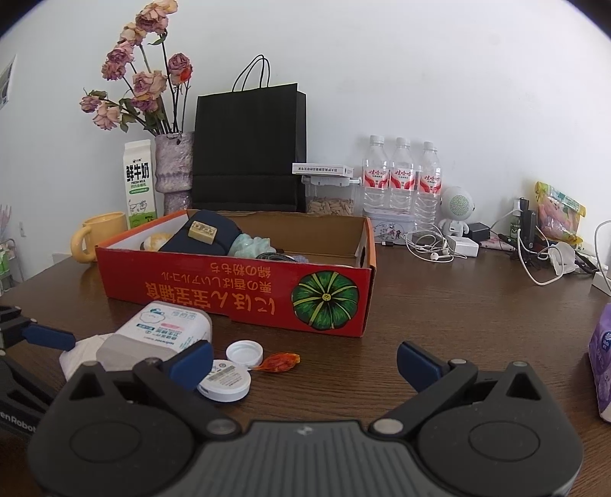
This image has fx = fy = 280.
Distance of the orange candy at pixel (281,360) from the lens (mm)?
215mm

Which one is more in the foreground, pixel (329,211) or pixel (255,369)?
Pixel (255,369)

How far does the camera sit from pixel (450,310) (mm)?
312mm

